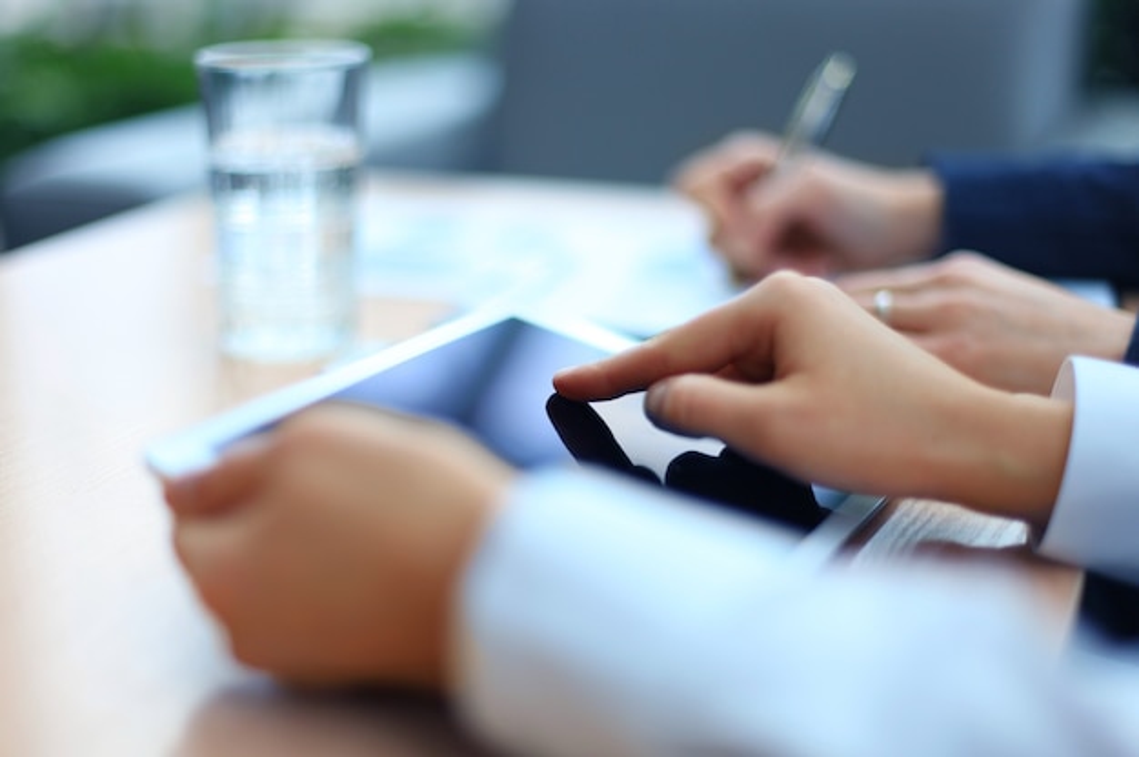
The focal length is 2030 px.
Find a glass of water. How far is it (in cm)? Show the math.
Position in the image: (286, 193)
Edge pixels: (282, 40), (286, 361)
Apparent size = √((286 - 282)² + (361 - 40)²) = 321 px
True size ≈ 13.3 cm
Depth = focal length × true size / apparent size = 2030 × 13.3 / 321 = 84.1 cm
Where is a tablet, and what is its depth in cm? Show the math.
Position in the image: (534, 421)
Edge pixels: (157, 443), (877, 503)
Apparent size = √((877 - 157)² + (503 - 443)²) = 722 px
True size ≈ 22.8 cm
Depth = focal length × true size / apparent size = 2030 × 22.8 / 722 = 64.1 cm
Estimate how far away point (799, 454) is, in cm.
61.1
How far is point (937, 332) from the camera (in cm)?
77.9
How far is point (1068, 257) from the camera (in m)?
0.984
